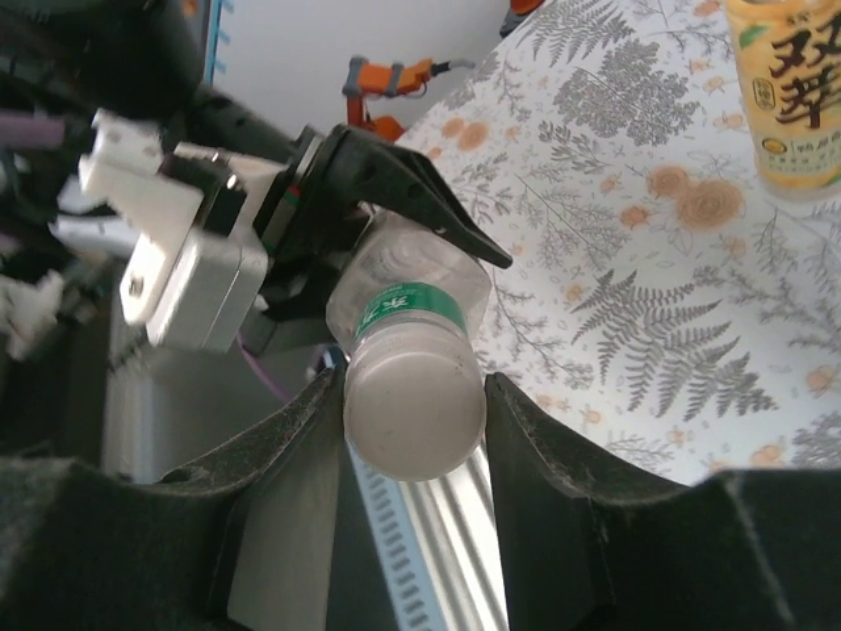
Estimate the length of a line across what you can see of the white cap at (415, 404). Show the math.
Real size ~ 4.3 cm
Edge pixels: (415, 321), (415, 480)
Size in pixels = 480 - 321 = 159 px
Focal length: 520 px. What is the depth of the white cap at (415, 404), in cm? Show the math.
Depth = focal length * real size / size in pixels = 520 * 4.3 / 159 = 14.1 cm
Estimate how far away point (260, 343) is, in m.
0.22
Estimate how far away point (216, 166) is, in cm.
15.4
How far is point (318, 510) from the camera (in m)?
0.11
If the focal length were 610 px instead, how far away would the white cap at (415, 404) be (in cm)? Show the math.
Depth = focal length * real size / size in pixels = 610 * 4.3 / 159 = 16.5 cm
